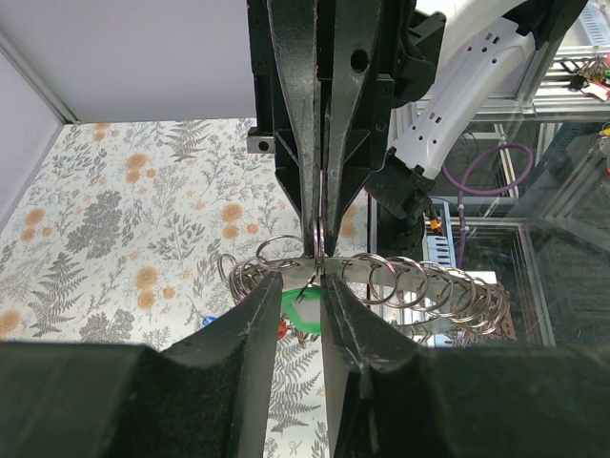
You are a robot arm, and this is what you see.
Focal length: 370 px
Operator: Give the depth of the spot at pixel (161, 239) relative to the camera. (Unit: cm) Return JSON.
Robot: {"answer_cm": 65.7}
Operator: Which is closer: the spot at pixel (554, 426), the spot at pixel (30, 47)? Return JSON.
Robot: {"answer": "spot at pixel (554, 426)"}
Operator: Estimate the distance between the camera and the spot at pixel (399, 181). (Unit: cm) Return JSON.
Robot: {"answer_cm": 48.8}
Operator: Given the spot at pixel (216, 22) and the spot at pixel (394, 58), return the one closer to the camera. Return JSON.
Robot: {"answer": "spot at pixel (394, 58)"}
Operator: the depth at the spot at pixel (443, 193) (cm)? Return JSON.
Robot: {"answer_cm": 64.7}
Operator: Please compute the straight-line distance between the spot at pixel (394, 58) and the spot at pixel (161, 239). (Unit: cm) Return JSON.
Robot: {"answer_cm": 57.2}
